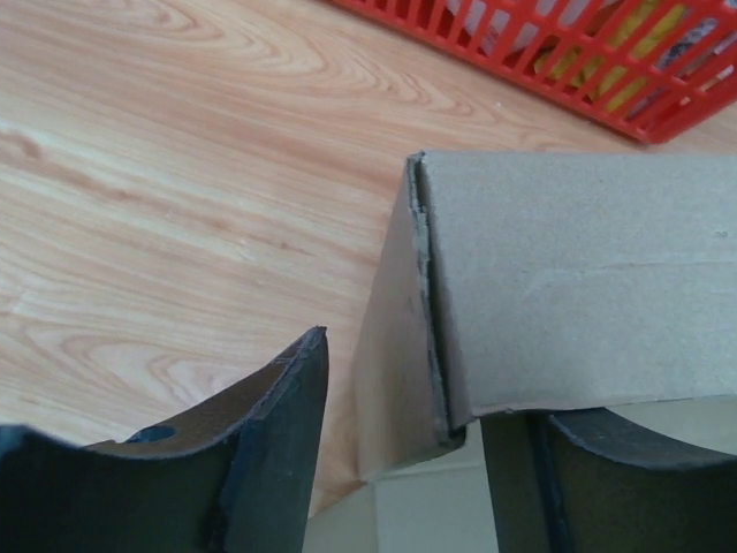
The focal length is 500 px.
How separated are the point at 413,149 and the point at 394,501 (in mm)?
206

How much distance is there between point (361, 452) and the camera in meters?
0.24

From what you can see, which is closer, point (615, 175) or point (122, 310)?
point (615, 175)

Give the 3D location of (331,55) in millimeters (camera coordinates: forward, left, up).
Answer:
(329, 24, 144)

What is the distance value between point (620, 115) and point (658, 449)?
1.004 feet

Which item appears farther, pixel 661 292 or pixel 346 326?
pixel 346 326

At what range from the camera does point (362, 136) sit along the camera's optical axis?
0.31 m

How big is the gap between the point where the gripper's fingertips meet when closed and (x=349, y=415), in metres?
0.13

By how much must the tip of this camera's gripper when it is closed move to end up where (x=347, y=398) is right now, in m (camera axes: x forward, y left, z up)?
(0.116, 0.021, -0.045)

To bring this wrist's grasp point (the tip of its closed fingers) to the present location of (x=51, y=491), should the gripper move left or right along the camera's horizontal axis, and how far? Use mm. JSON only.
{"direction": "left", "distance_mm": 34}

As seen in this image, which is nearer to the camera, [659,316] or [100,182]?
[659,316]

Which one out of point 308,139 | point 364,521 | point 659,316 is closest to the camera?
point 659,316

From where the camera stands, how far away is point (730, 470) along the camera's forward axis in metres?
0.04

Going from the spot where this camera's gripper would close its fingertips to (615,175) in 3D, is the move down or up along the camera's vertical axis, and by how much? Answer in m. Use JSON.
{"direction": "up", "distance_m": 0.042}

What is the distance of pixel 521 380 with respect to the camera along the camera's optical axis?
0.09 m

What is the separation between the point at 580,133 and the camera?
0.33 m

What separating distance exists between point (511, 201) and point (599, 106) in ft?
0.84

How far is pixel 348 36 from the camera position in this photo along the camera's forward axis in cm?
33.5

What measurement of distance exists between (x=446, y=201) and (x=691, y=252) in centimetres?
5.4

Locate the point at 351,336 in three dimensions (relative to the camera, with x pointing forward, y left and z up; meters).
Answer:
(0.275, 0.009, -0.033)

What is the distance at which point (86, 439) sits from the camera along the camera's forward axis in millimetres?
247

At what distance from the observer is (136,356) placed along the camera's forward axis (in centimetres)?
26.1

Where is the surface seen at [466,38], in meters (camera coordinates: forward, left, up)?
(0.319, -0.064, 0.154)

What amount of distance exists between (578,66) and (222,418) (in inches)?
11.51

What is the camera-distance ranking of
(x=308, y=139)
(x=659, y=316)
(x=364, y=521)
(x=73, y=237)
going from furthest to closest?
(x=308, y=139) > (x=73, y=237) > (x=364, y=521) > (x=659, y=316)

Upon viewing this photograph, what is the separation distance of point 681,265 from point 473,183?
0.154 ft

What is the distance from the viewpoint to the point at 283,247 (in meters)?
0.29
